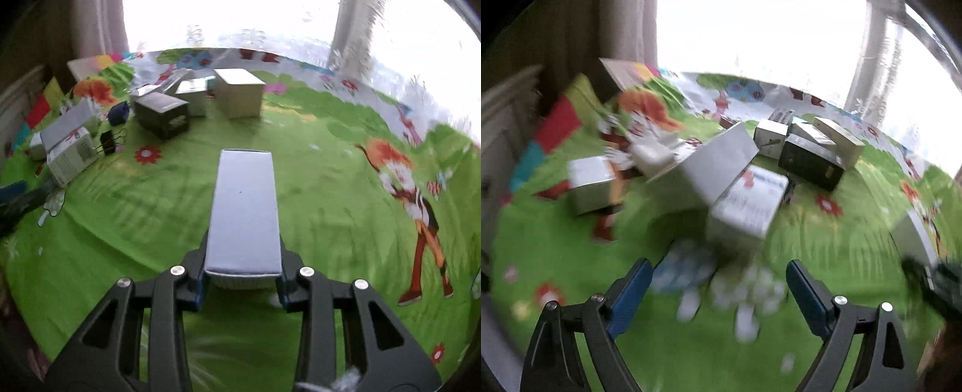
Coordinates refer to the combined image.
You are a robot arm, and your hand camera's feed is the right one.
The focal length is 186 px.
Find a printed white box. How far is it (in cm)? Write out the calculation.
Pixel: (746, 208)
Opposite edges: (721, 196), (772, 220)
Size in pixels = √((772 − 721)² + (220 − 196)²) = 56 px
Physical size ≈ 3.9 cm
Distance = focal length × physical size ÷ size in pixels = 186 × 3.9 ÷ 56 = 13.0 cm
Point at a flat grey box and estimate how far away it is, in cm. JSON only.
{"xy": [718, 163], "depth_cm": 12.9}
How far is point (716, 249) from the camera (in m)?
0.147
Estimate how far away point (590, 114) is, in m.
0.184
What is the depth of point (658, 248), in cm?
14.4
